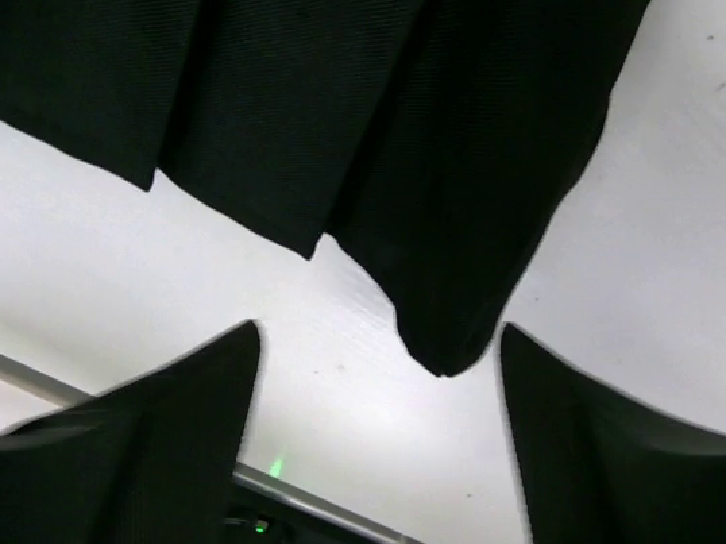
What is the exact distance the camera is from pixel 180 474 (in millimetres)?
95

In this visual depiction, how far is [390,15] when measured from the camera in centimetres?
14.6

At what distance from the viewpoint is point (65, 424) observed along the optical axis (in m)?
0.080

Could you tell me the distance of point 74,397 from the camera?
309 mm

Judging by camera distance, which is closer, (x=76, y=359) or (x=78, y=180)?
(x=78, y=180)

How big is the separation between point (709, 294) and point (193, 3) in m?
0.222

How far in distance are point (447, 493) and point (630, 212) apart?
22.6 cm

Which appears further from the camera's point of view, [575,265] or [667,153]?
[575,265]

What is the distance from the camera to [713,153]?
6.92 inches

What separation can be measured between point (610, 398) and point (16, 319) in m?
0.287

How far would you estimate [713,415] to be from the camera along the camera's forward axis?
264mm

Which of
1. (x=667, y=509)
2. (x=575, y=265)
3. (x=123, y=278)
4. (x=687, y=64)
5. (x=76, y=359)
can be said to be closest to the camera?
(x=667, y=509)

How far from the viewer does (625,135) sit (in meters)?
0.176

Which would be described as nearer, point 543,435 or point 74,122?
point 543,435

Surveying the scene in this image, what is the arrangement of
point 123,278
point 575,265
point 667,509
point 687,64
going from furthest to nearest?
point 123,278, point 575,265, point 687,64, point 667,509

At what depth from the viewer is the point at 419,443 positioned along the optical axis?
30.7 cm

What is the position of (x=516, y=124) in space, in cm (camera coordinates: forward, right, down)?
(15.2, 4.5, -4.3)

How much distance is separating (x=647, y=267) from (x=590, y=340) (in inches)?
1.83

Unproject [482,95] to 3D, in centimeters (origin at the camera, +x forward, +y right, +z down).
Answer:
(15.0, 3.5, -5.1)

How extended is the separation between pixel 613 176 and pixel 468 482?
0.726 feet

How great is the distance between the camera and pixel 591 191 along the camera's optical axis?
0.191m

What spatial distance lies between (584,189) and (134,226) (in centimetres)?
18.3

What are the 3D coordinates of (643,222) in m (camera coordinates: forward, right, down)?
(0.197, 0.108, -0.019)
